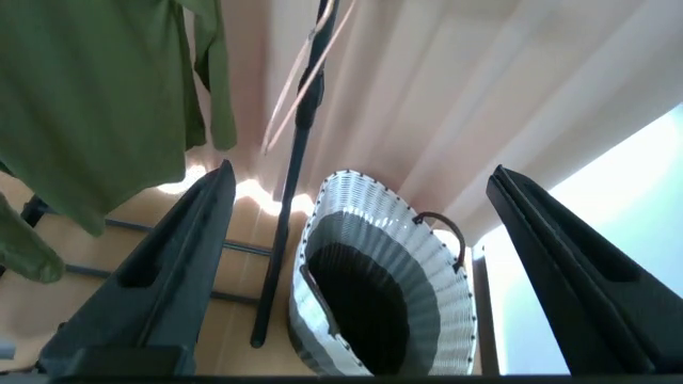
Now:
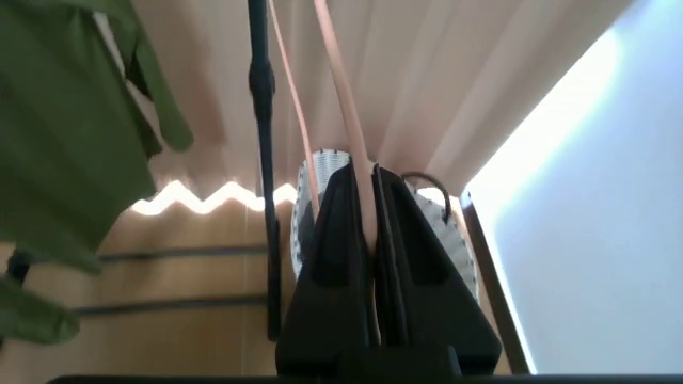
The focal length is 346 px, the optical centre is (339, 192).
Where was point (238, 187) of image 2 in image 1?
[258, 187]
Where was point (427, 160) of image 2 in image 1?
[446, 205]
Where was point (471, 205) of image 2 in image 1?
[482, 259]
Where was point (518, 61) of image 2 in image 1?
[561, 130]
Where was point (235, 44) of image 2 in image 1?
[292, 53]
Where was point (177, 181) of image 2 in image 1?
[201, 168]
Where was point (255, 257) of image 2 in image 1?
[258, 258]
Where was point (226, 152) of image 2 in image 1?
[256, 151]
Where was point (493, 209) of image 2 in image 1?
[503, 269]
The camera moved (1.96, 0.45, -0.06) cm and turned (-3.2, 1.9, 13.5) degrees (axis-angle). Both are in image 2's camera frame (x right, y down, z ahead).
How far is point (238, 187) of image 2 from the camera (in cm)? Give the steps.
Same point in image 1: (258, 187)
Lens distortion: small
Corrected for the turn = (258, 187) rotated by (3.2, -1.9, -13.5) degrees = (245, 188)
Shift in x = 245 - 238 = 7 px, too small to triangulate
Depth ~ 112.2 cm
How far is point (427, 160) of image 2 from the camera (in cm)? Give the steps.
Same point in image 1: (446, 205)
Lens distortion: small
Corrected for the turn = (446, 205) rotated by (3.2, -1.9, -13.5) degrees = (432, 162)
Shift in x = 432 - 427 = 5 px, too small to triangulate
Depth ~ 116.4 cm
